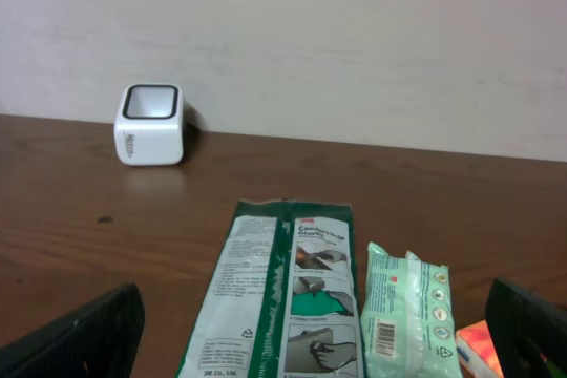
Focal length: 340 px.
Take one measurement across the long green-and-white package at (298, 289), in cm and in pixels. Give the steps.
Physical span ~ 12.9 cm
Opposite edges: (208, 289), (356, 289)
Span in pixels = 356 - 208 = 148 px
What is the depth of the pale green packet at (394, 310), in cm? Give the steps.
Physical span ~ 7.7 cm
Opposite edges: (363, 310), (450, 310)
Span in pixels = 450 - 363 = 87 px
Distance = focal length * physical span / span in pixels = 340 * 7.7 / 87 = 30.1 cm
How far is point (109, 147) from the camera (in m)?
0.53
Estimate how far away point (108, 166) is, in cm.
48.2
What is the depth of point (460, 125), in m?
0.60
